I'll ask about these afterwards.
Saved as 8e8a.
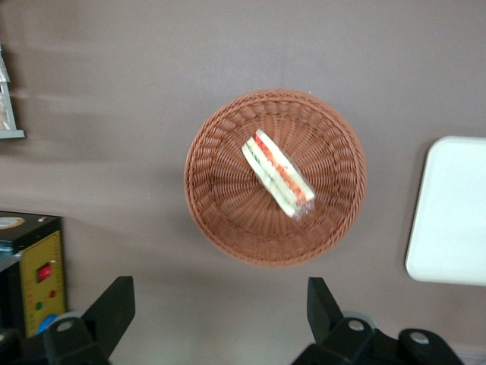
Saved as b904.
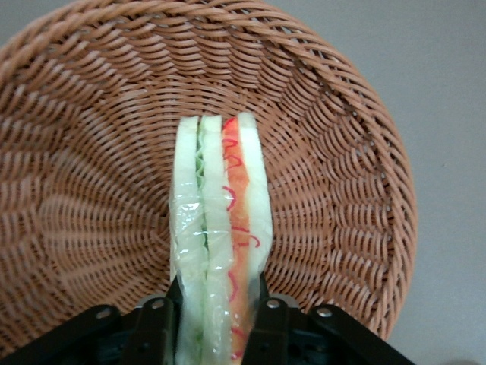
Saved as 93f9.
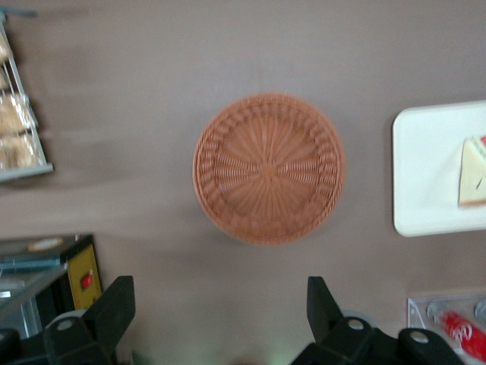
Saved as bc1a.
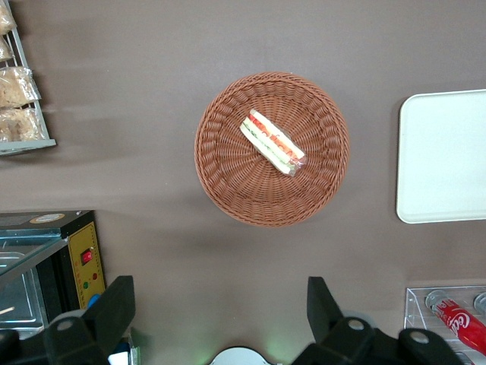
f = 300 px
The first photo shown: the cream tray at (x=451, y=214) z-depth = 52.8 centimeters
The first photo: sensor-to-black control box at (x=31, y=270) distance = 48.6 centimeters
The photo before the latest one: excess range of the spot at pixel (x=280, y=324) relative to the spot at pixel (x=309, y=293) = 54.5 centimeters
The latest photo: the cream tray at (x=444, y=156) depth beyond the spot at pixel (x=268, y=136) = 7.9 centimeters
